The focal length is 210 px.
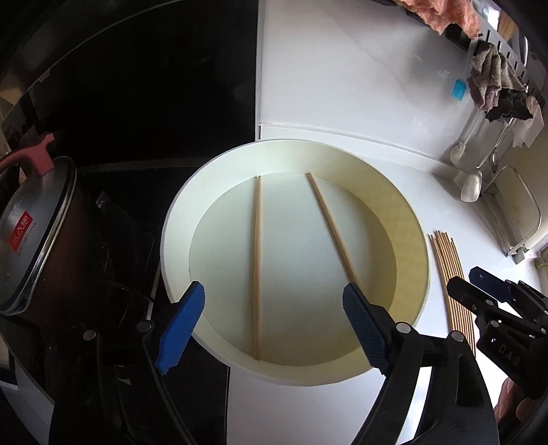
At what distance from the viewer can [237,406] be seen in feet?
0.535

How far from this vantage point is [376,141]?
384 millimetres

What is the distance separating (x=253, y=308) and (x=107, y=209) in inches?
9.78

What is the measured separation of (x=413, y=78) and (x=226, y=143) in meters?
0.375

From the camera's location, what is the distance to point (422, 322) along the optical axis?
0.223 metres

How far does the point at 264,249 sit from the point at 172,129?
0.836 ft

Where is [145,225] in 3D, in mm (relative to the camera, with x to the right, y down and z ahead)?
(-194, -5, 276)

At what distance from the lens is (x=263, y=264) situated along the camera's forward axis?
23.4 cm

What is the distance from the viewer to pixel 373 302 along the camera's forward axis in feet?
0.705

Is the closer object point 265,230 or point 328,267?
point 328,267

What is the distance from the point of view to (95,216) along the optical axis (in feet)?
0.578

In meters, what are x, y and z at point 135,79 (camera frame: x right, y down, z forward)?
(-0.214, -0.229, 0.208)

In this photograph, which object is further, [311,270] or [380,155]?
[380,155]

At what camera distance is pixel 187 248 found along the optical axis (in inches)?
9.01

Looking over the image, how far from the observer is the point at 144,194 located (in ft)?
1.015

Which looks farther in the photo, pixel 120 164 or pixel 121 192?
pixel 120 164

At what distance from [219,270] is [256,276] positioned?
43 millimetres

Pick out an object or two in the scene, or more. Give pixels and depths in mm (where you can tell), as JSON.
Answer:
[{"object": "black stovetop", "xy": [137, 103], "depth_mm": 245}, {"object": "round tray", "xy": [178, 219], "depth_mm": 211}, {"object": "counter", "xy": [394, 181]}]
